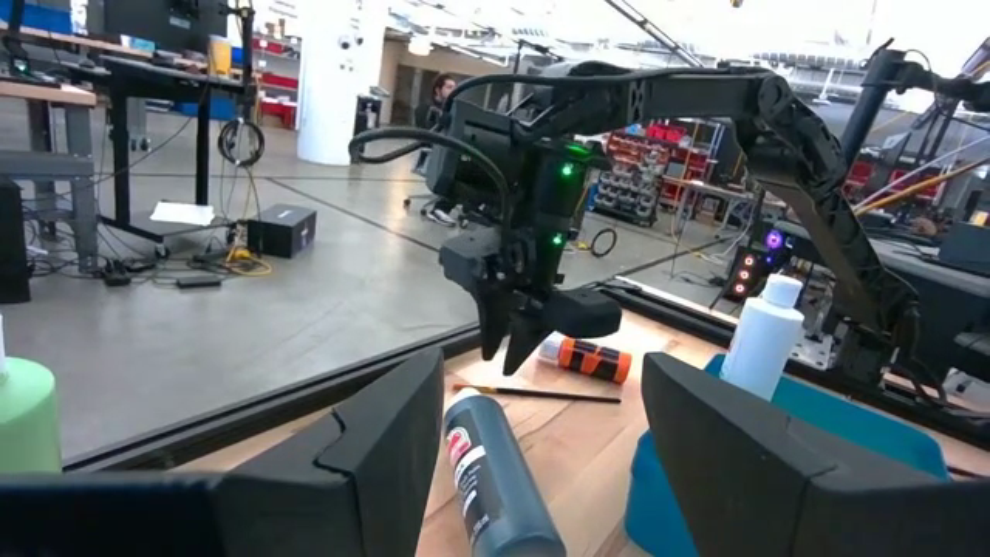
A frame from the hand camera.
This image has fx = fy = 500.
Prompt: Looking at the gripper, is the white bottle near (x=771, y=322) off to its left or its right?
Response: right

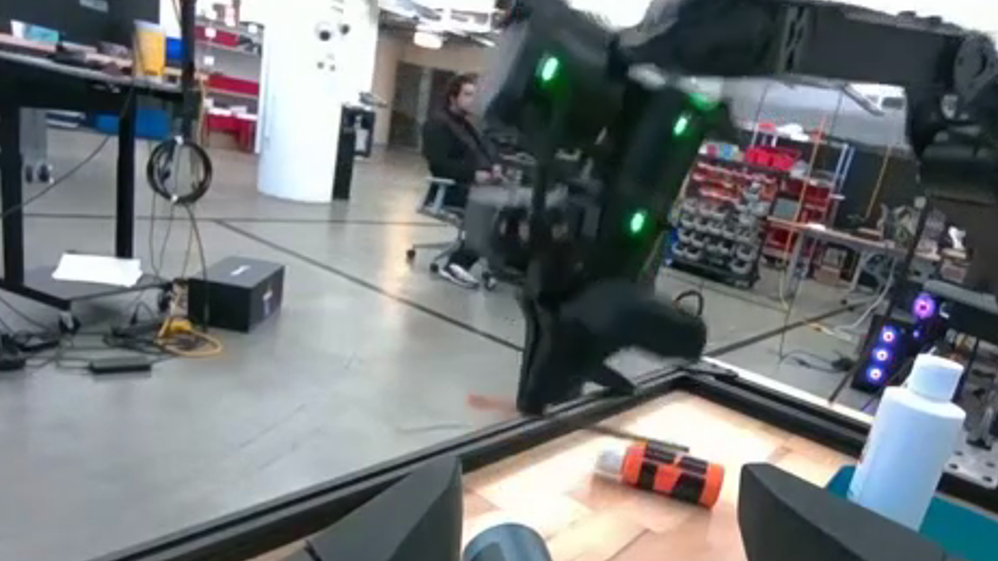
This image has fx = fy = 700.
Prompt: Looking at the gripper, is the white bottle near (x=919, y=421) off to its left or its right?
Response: right

